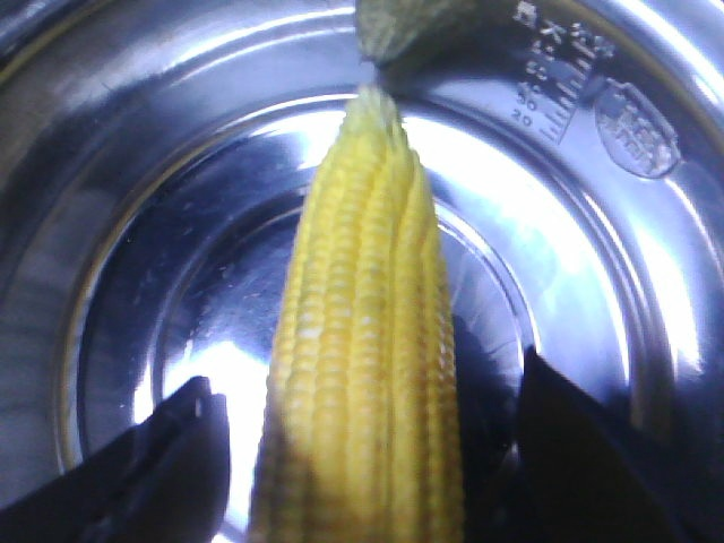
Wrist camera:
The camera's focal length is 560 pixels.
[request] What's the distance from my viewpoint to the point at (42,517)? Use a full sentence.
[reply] The point at (42,517) lies at roughly 6.8cm from the camera.
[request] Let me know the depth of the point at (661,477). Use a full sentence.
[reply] The camera sees the point at (661,477) at a depth of 7.3cm.
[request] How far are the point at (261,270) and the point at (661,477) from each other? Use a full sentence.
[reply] The vector from the point at (261,270) to the point at (661,477) has a length of 13.9cm.
